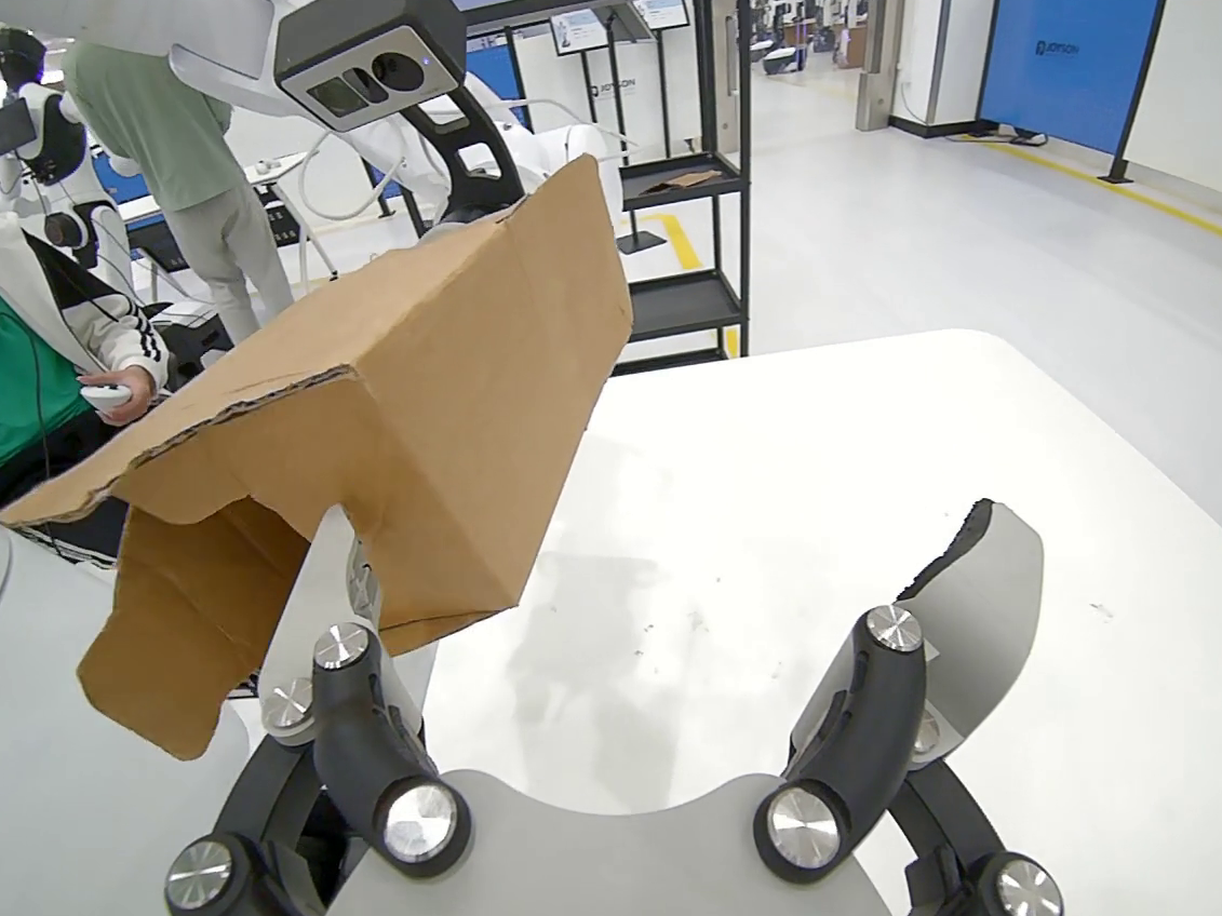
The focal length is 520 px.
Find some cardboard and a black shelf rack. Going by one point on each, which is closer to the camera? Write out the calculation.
Cardboard: at (428, 395), depth ≈ 12.5 cm
Black shelf rack: at (696, 300), depth ≈ 145.8 cm
Comparison: 12.5 < 145.8
Answer: cardboard
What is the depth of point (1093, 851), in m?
0.237
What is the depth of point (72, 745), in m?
0.237
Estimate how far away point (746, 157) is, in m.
1.085
